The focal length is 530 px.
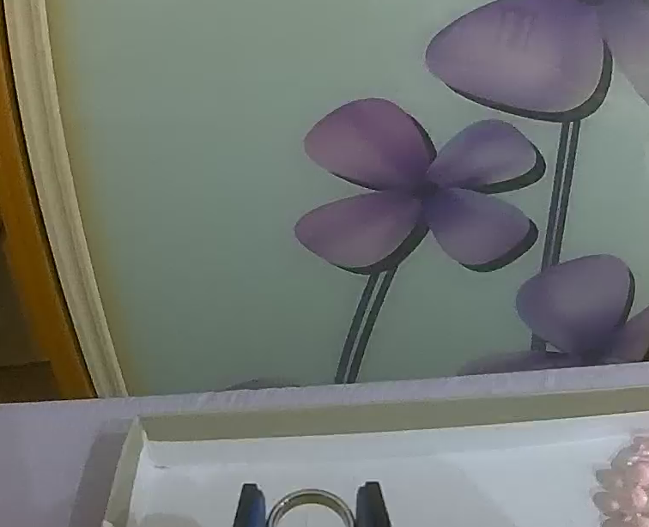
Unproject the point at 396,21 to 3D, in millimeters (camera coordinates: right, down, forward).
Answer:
(67, -234, 462)

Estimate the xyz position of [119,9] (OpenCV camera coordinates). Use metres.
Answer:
(-0.182, -0.244, 0.424)

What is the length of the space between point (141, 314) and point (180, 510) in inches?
17.68

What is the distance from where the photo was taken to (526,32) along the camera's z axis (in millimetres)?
474

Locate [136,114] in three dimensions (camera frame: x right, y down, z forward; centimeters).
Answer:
(-17.8, -15.1, 47.8)

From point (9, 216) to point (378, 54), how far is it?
1.300 feet

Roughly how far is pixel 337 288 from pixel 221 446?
0.417 m

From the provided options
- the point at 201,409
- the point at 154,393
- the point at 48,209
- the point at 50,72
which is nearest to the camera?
the point at 201,409

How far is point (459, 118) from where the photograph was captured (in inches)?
20.36

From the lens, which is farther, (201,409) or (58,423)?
(58,423)

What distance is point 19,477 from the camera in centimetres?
18.6

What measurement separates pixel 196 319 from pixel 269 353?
0.333ft

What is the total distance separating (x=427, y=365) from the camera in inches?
26.74

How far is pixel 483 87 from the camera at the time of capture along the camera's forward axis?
50.3cm

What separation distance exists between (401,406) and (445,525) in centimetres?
5.0

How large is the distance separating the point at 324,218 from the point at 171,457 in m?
0.393

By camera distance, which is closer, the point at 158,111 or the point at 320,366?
the point at 158,111

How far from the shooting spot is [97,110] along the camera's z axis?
18.44 inches

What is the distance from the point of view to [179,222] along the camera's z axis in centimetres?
54.1

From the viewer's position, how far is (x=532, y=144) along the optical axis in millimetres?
537

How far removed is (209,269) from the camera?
575mm

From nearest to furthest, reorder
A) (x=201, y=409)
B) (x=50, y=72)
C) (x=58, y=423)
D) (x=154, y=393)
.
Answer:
(x=201, y=409) → (x=58, y=423) → (x=50, y=72) → (x=154, y=393)

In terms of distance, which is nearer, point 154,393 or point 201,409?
point 201,409
